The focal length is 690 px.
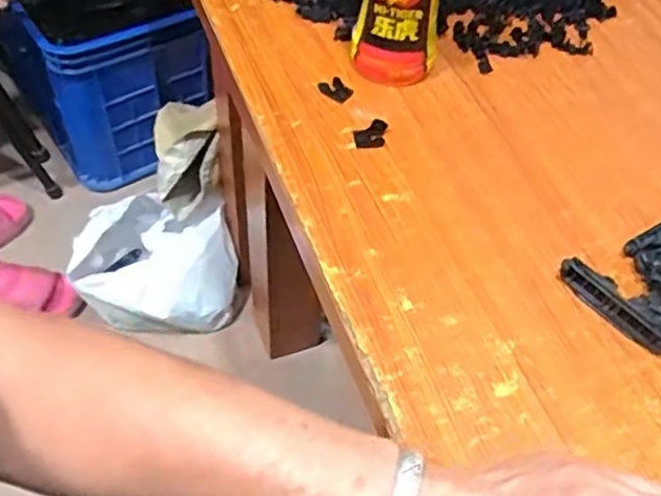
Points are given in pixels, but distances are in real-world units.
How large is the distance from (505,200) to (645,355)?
0.142 metres

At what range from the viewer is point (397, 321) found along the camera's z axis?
424 millimetres

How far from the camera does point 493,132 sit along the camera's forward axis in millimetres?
544

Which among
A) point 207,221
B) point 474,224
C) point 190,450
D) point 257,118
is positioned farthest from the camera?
point 207,221

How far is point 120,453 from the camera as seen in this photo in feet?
0.973

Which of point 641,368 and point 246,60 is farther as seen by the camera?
point 246,60

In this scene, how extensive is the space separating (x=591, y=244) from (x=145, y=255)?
0.730 m

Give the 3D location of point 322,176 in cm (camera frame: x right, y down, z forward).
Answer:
(-0.6, -5.2, 50.1)

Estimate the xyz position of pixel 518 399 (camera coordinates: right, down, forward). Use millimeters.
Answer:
(109, 88, 397)

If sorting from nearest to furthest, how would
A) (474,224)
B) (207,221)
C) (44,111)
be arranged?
(474,224)
(207,221)
(44,111)

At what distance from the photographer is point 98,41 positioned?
1.057 meters

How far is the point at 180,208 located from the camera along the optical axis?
3.482ft

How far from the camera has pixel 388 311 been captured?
427 millimetres

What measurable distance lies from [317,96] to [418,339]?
22.9 centimetres

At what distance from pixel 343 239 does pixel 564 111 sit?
0.784 feet

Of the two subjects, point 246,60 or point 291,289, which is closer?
point 246,60

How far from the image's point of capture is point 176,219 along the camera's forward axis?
3.482ft

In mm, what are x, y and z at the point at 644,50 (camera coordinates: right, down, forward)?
(284, -178, 619)

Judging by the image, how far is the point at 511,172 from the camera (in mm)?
514

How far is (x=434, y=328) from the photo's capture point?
1.386ft

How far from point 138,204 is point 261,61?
0.555 metres

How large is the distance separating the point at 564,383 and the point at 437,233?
0.129 metres

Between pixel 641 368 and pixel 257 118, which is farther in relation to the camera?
pixel 257 118
